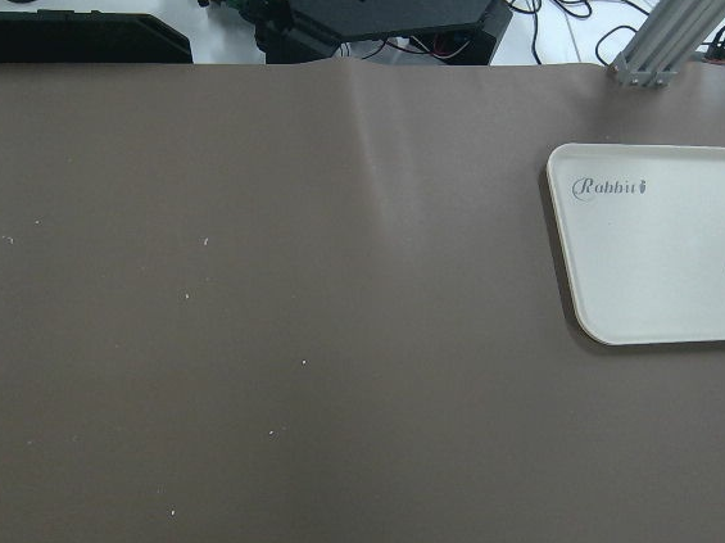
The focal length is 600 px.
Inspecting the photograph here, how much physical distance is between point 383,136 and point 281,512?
1.220ft

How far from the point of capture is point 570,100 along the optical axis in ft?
2.207

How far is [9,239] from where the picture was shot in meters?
0.525

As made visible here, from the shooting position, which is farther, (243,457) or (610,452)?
(610,452)

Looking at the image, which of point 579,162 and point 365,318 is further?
point 579,162

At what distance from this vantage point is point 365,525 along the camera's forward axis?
475 millimetres

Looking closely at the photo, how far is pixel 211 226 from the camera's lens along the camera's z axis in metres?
0.555

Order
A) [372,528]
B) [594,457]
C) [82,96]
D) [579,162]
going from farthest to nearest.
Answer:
1. [579,162]
2. [82,96]
3. [594,457]
4. [372,528]

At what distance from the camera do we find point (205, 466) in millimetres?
476

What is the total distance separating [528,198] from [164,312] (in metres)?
0.372

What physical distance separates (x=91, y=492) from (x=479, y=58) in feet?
2.078

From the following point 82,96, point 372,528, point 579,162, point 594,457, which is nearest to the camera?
point 372,528

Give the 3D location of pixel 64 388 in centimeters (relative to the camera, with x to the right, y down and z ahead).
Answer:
(-24.0, 9.4, 48.4)

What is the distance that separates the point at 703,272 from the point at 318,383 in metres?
0.411

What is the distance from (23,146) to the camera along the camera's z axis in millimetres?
561

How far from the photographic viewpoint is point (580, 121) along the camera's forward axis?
0.663 metres

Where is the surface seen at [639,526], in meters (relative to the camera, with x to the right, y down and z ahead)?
(0.238, 0.219, 0.504)

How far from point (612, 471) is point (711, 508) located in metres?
0.095

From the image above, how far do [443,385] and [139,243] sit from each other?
30.0 centimetres

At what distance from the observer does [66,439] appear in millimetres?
469

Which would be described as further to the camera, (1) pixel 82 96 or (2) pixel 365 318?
(1) pixel 82 96

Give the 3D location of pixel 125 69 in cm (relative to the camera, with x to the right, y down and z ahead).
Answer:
(-23.9, -20.3, 60.8)

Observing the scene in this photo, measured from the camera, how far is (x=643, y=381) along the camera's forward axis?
0.555 meters
